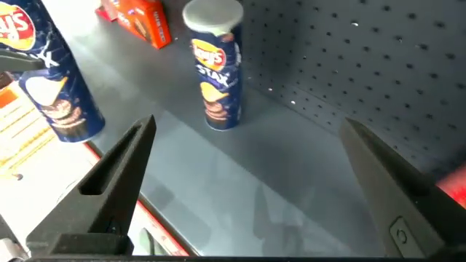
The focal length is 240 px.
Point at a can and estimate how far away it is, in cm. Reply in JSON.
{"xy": [54, 86], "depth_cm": 28.2}
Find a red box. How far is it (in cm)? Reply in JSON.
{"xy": [140, 13], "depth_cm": 51.6}
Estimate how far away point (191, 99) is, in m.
0.485
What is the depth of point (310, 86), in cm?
39.0
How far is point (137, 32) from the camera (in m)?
0.596
